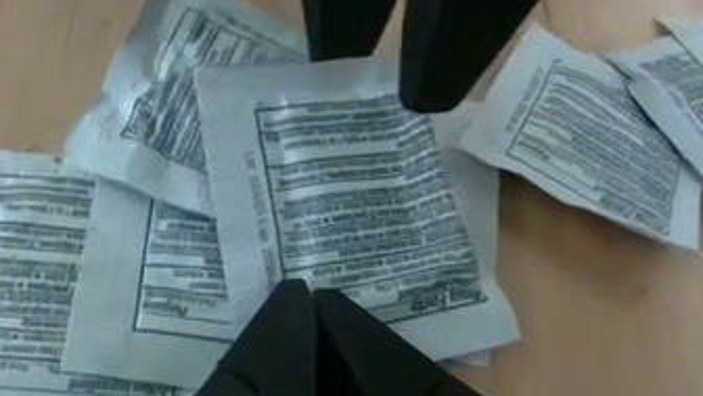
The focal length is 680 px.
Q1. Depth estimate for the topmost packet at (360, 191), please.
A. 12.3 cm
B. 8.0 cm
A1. A.

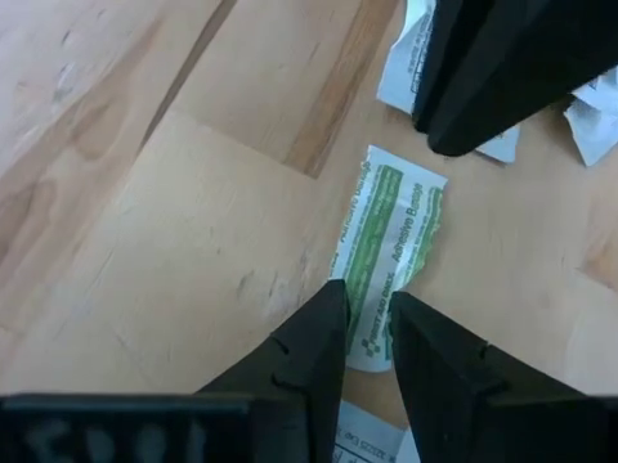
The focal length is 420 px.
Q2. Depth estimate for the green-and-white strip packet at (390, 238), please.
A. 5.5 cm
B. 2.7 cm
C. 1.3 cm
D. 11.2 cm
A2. D.

